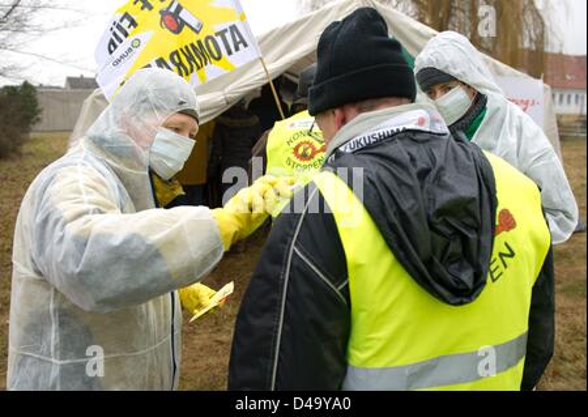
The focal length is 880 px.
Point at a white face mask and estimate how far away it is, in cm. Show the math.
Location: (169, 152)
Edges: (160, 175), (177, 133)
Apparent size = sqrt((177 - 160)**2 + (175 - 133)**2) = 45 px
Real size ~ 12.7 cm
Distance = focal length * real size / apparent size = 880 * 12.7 / 45 = 248.4 cm
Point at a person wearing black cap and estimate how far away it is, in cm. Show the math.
Location: (396, 246)
Edges: (370, 8), (409, 387)
Apparent size = sqrt((409 - 370)**2 + (387 - 8)**2) = 381 px
Real size ~ 81.0 cm
Distance = focal length * real size / apparent size = 880 * 81.0 / 381 = 187.1 cm
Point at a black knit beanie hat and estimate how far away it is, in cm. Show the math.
Location: (358, 63)
Edges: (309, 94), (396, 41)
Apparent size = sqrt((396 - 309)**2 + (94 - 41)**2) = 102 px
Real size ~ 22.7 cm
Distance = focal length * real size / apparent size = 880 * 22.7 / 102 = 195.8 cm
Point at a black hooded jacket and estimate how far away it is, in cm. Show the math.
Location: (414, 230)
Edges: (231, 353), (493, 183)
Apparent size = sqrt((493 - 231)**2 + (353 - 183)**2) = 312 px
Real size ~ 65.3 cm
Distance = focal length * real size / apparent size = 880 * 65.3 / 312 = 184.2 cm
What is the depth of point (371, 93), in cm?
192.8
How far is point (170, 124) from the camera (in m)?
2.49
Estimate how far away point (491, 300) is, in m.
1.95
